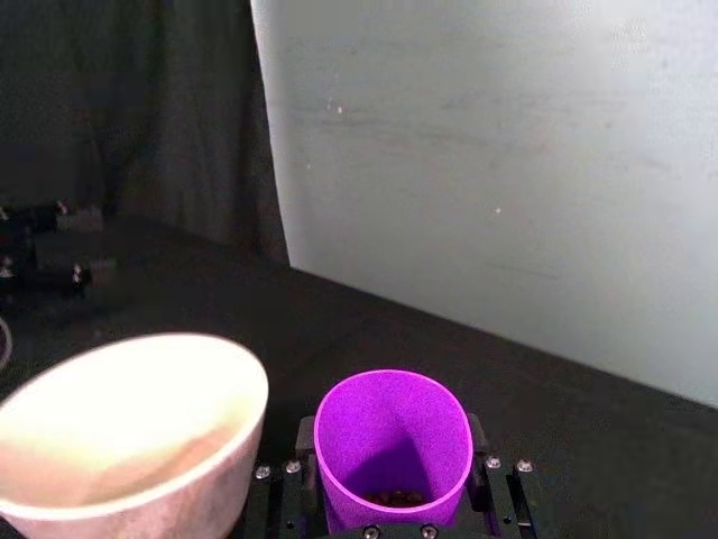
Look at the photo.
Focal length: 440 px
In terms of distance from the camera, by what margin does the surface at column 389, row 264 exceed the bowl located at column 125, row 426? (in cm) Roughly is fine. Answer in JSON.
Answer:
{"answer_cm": 59}
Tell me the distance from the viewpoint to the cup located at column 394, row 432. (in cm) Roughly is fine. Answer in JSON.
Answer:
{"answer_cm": 17}
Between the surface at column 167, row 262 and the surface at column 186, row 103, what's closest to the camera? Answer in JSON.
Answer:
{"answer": "surface at column 167, row 262"}
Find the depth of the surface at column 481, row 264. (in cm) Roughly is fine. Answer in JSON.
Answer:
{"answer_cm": 75}
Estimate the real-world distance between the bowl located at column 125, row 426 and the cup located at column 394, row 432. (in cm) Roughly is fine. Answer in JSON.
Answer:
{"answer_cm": 20}
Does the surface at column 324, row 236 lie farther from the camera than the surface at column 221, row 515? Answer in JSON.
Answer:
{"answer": true}
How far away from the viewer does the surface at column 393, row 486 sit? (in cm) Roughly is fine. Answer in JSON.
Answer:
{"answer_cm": 17}
